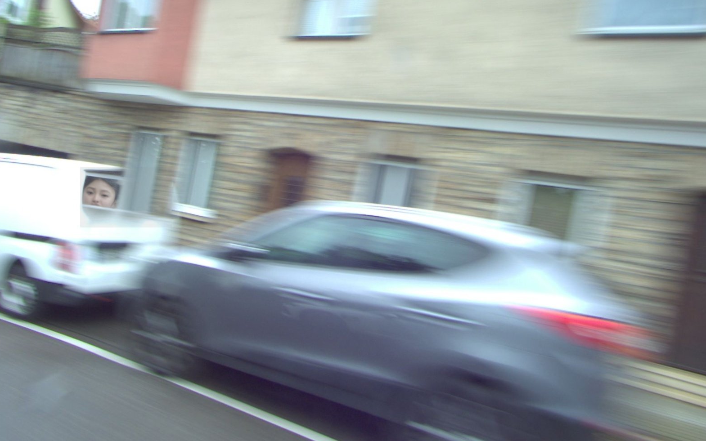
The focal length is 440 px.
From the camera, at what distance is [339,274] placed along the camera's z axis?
3135 mm

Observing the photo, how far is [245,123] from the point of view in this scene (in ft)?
26.2

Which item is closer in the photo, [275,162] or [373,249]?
[373,249]

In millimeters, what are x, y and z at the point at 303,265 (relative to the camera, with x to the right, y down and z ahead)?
(-438, 384, 3917)

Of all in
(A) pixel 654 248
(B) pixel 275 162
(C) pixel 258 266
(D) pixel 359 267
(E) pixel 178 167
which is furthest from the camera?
(E) pixel 178 167

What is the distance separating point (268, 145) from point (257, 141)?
0.28 meters

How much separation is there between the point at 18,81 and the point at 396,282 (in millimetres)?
11611

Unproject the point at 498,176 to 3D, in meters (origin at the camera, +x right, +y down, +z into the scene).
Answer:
(1.98, -0.57, 6.20)

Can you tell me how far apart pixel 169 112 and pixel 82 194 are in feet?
14.8

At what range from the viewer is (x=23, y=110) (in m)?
9.90

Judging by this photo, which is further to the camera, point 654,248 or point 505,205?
point 505,205

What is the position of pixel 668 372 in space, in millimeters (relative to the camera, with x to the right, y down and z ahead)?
(3583, 1667, 5225)

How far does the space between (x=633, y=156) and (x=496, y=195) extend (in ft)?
5.29

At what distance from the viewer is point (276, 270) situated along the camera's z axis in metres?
3.35

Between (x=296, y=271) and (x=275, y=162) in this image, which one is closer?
(x=296, y=271)

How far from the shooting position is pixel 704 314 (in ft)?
17.8

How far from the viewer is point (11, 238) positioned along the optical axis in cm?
481

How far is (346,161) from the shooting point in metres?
7.10

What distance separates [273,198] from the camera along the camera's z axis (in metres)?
8.00

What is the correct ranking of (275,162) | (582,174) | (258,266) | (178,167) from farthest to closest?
(178,167), (275,162), (582,174), (258,266)

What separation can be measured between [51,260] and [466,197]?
5.18 meters

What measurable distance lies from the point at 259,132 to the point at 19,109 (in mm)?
6479

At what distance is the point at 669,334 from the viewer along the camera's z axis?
5542mm
